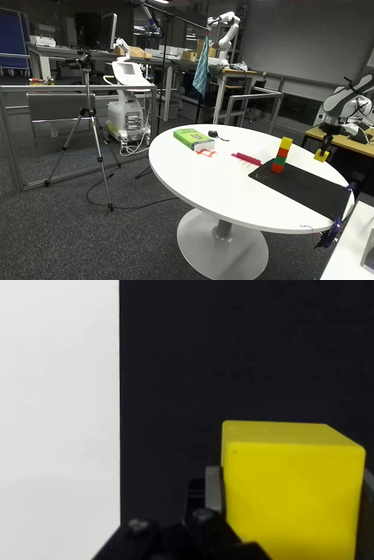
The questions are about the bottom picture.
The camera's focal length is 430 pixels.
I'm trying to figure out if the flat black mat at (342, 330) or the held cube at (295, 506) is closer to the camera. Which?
The held cube

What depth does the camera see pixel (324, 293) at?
31.2 centimeters

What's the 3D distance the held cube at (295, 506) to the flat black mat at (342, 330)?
20.2 centimeters

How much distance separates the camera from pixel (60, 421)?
34.9 centimeters

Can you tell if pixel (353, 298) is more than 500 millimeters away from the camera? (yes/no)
No

